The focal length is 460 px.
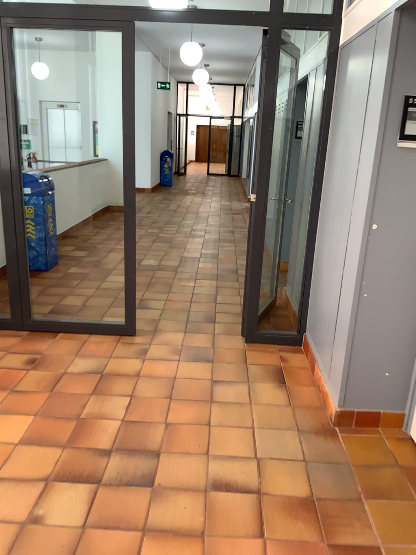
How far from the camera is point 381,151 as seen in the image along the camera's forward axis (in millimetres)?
2283

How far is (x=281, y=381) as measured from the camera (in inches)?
124

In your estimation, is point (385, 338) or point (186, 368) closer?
point (385, 338)

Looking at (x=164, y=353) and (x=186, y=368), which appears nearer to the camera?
(x=186, y=368)

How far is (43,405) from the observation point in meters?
2.73

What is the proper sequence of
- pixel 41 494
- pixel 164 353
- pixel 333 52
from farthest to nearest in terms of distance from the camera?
pixel 164 353 → pixel 333 52 → pixel 41 494

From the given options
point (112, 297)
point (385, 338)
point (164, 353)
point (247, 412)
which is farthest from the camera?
point (112, 297)

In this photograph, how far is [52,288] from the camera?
468 centimetres

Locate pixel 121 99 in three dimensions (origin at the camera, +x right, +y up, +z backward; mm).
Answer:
(-780, 1560, -4227)

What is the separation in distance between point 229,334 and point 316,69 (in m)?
2.12

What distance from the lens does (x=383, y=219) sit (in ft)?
7.73

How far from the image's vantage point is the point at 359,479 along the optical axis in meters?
2.27

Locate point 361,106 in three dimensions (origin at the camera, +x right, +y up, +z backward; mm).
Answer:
(829, 884, -2490)

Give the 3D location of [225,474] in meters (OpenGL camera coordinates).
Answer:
(0.09, -0.98, -2.25)

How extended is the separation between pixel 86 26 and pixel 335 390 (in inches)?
113

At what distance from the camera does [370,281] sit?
2453 millimetres

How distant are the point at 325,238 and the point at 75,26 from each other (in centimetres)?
223

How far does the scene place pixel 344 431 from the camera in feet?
8.61

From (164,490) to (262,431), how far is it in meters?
0.69

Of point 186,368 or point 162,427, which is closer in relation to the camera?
point 162,427

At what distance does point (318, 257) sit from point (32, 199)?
301 centimetres

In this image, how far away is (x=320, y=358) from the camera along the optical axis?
3178mm

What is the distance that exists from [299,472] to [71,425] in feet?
4.06
